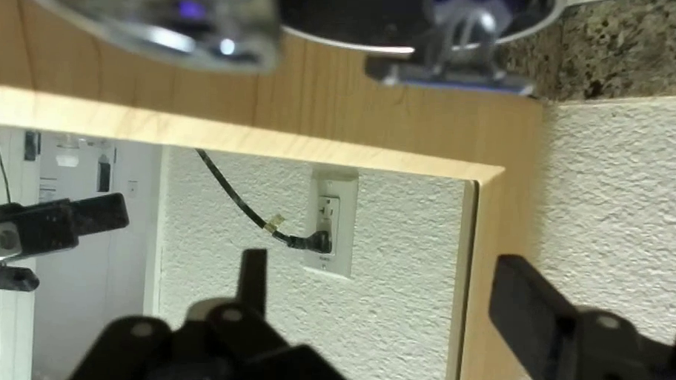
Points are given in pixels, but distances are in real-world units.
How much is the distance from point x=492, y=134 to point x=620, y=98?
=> My estimate is 11.8 cm.
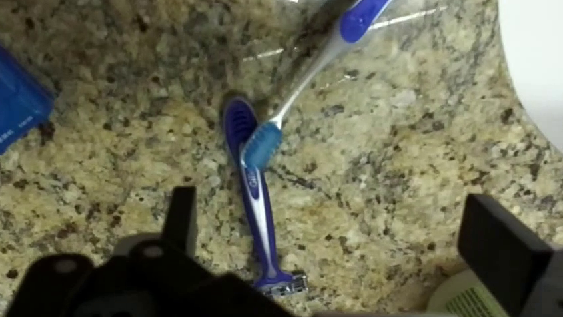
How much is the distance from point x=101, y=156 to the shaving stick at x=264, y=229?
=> My estimate is 8.9 cm.
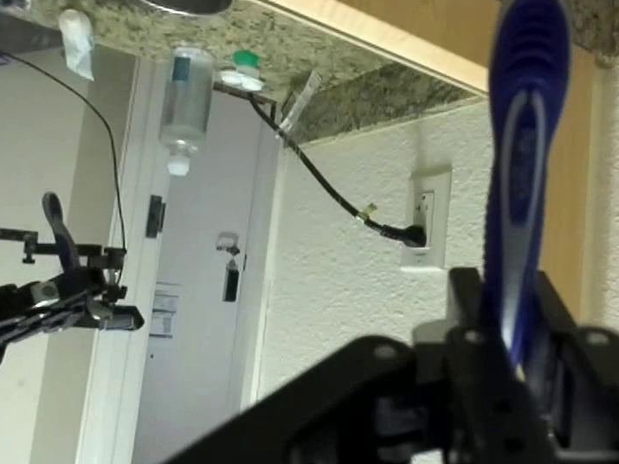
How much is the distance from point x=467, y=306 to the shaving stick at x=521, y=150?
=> My estimate is 3.8 cm.
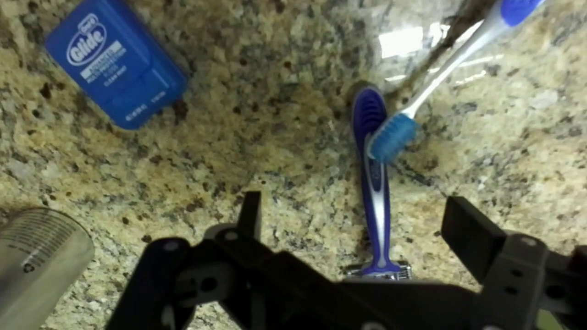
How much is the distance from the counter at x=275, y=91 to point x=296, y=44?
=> My estimate is 2.4 cm.
